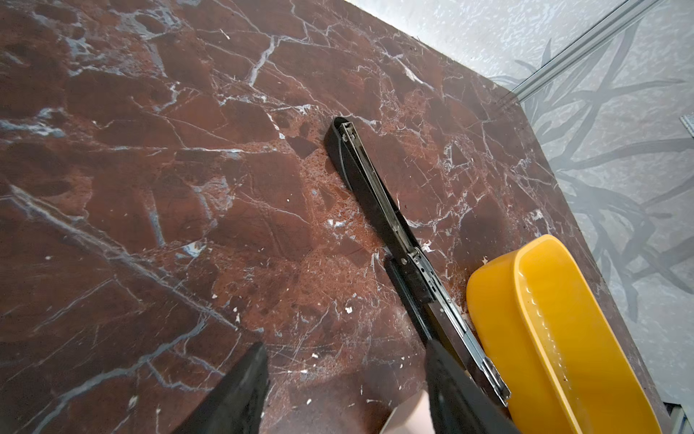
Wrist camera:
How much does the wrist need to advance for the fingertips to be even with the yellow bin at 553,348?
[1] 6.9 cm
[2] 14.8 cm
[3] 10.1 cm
2
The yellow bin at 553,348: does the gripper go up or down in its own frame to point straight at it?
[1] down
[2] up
1
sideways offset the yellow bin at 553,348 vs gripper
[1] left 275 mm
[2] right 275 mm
2
